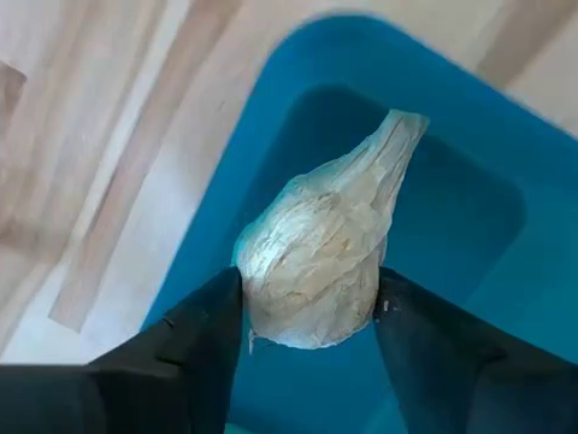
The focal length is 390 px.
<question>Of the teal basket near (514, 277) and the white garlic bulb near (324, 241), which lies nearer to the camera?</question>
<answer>The white garlic bulb is in front.</answer>
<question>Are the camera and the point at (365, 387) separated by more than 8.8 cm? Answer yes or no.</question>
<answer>yes</answer>
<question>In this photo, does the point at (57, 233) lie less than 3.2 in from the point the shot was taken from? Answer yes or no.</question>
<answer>no</answer>
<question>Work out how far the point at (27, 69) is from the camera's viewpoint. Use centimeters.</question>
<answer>Depth: 14.4 cm.</answer>
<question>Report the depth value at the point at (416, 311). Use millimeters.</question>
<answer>I'd say 79 mm.</answer>
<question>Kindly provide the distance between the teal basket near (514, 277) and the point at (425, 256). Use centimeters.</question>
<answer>About 3.9 cm.</answer>
